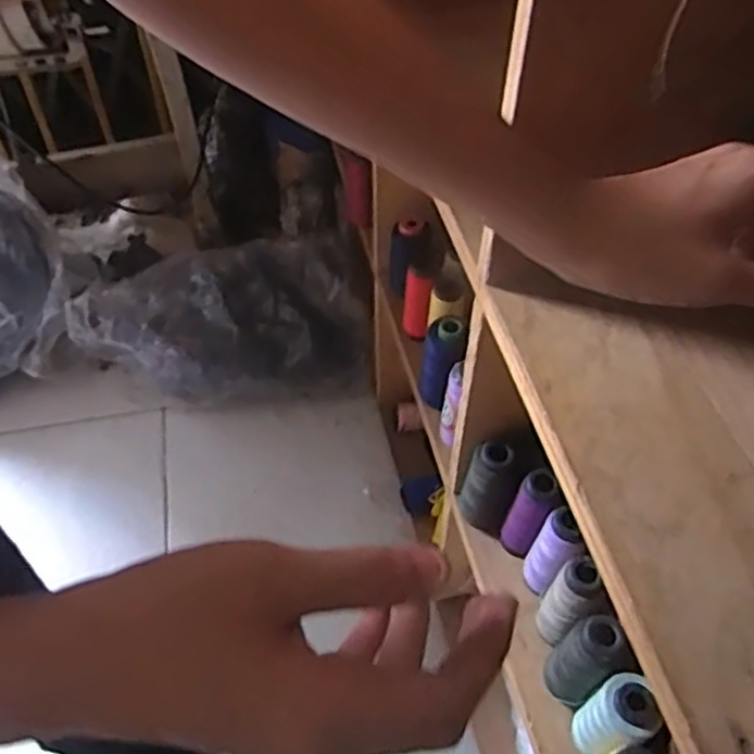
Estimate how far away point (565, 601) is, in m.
0.599
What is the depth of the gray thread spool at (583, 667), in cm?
58.4
